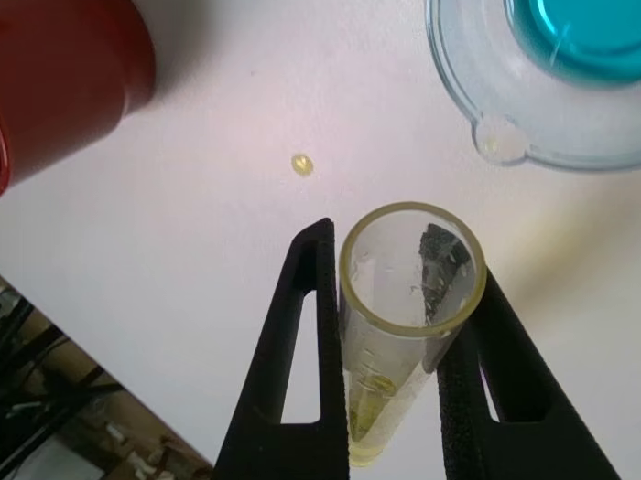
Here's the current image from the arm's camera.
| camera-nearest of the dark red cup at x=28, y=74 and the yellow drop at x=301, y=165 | the dark red cup |
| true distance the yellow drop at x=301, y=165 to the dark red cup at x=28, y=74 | 115 mm |
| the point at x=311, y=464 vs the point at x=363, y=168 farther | the point at x=363, y=168 |
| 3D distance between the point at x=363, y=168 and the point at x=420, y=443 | 168 mm |
